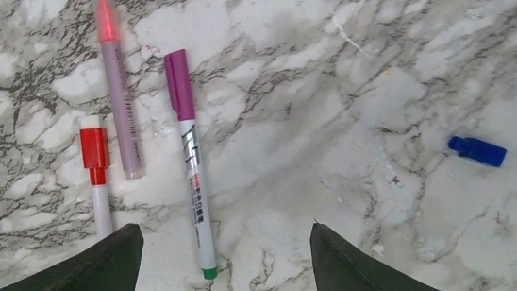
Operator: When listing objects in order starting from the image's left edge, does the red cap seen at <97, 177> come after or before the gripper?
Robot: before
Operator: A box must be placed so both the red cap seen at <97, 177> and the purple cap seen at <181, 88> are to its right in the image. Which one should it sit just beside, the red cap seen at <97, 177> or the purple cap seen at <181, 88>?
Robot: the red cap
